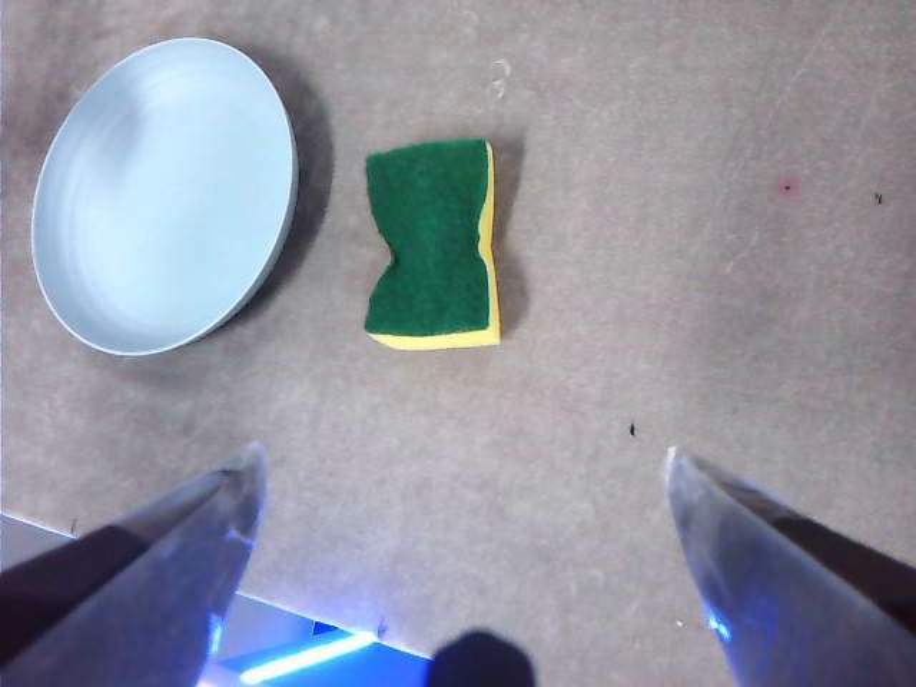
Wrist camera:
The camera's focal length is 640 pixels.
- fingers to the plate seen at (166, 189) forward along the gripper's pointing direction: 310 millimetres
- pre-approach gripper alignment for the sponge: left: 18 millimetres / up: 27 millimetres
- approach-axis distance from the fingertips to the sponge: 214 millimetres
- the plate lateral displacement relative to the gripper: left: 194 millimetres
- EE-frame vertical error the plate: up: 13 millimetres
